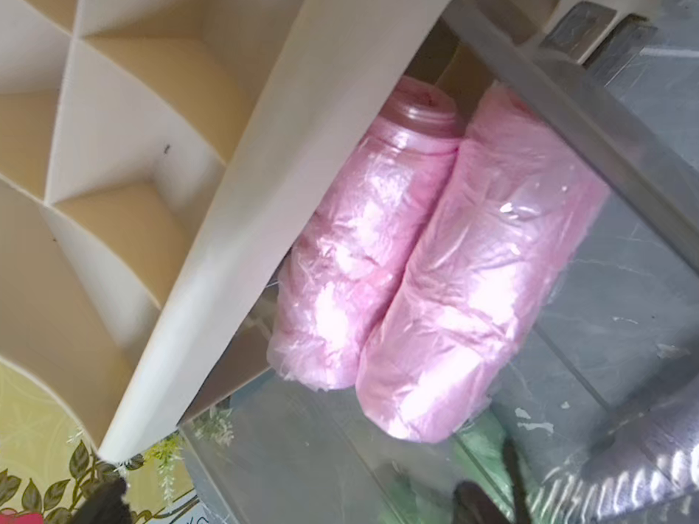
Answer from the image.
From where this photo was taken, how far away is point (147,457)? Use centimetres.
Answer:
71.7 centimeters
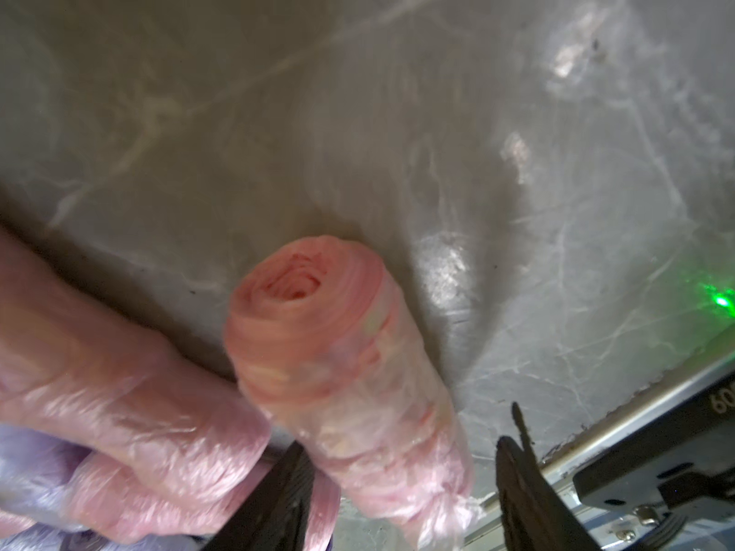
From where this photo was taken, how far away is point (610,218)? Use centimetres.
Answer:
7.2 centimeters
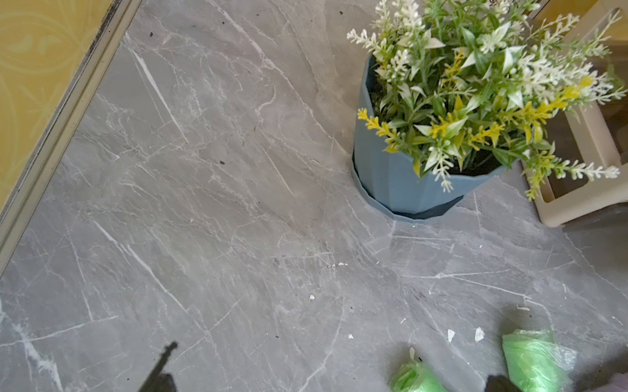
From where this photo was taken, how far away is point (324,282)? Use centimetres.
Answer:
30.3 centimeters
